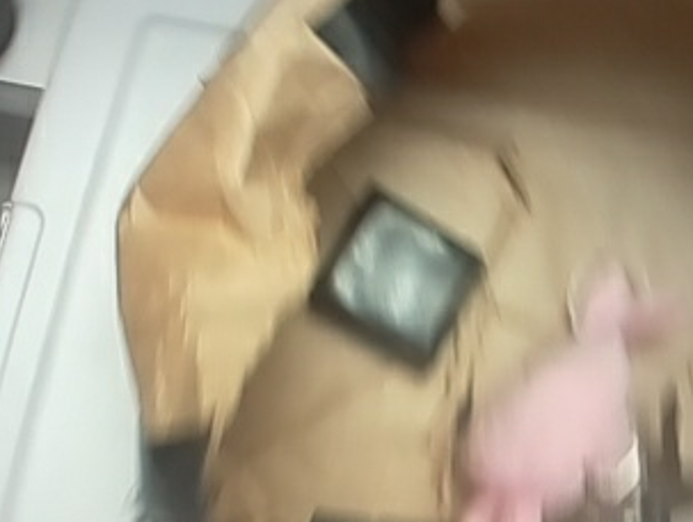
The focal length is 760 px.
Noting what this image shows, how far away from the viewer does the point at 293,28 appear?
0.172m

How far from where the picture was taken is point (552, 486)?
21.1cm

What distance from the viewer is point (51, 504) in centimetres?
25.1

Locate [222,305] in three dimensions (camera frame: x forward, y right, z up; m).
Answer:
(0.152, -0.025, -0.009)

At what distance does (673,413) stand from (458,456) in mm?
76

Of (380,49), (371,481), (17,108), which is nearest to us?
(380,49)

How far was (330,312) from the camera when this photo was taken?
0.808 ft

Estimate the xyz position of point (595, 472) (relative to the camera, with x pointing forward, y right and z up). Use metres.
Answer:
(0.212, 0.072, -0.061)

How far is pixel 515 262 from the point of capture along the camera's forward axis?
0.867 ft

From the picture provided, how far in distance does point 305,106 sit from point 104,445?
14.8cm

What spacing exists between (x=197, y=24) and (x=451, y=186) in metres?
0.112

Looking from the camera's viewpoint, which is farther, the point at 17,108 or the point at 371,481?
the point at 17,108

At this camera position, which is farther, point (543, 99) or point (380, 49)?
point (543, 99)

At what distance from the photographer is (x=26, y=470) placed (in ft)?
0.833

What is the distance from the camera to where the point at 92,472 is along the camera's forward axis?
25.4cm

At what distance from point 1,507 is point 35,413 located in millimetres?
34

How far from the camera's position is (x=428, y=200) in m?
0.269

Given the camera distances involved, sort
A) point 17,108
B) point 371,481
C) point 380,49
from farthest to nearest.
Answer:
point 17,108
point 371,481
point 380,49

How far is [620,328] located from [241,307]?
141mm

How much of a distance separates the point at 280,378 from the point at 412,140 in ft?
0.317

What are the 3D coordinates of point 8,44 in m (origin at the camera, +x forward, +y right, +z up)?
(0.311, -0.138, 0.088)

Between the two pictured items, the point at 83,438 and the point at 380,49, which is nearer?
the point at 380,49

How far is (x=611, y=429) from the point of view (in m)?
0.215
